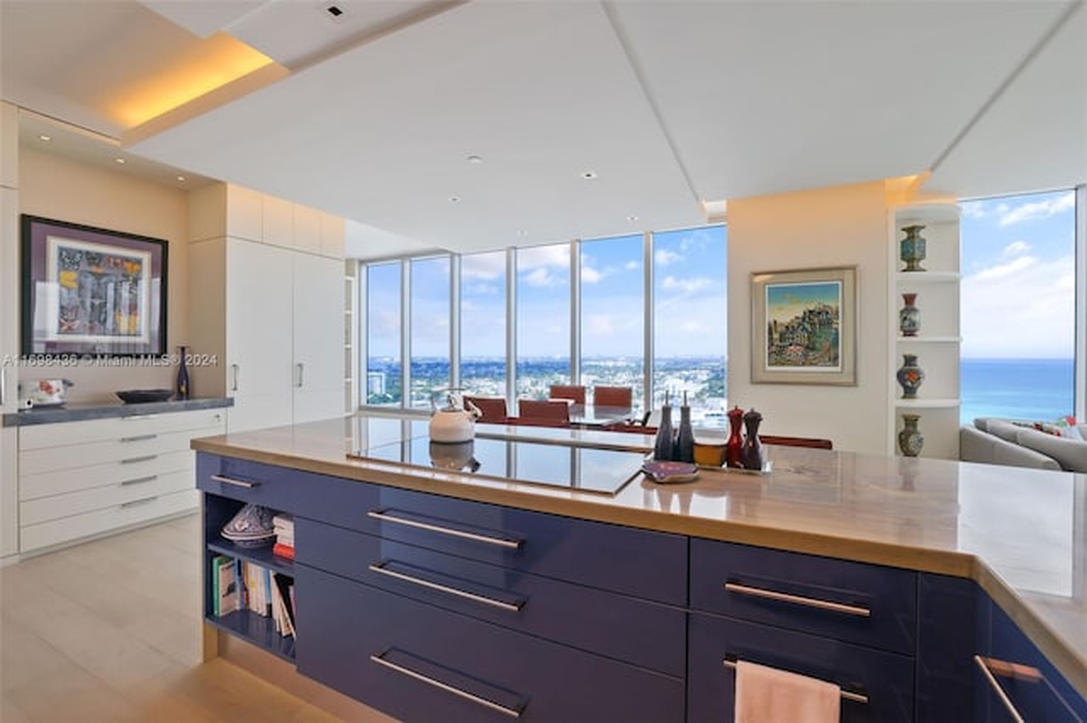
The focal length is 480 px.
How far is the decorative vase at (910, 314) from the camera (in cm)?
367.2
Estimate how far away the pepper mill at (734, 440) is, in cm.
145.3
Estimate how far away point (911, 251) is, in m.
3.65
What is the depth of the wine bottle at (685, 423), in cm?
146.3
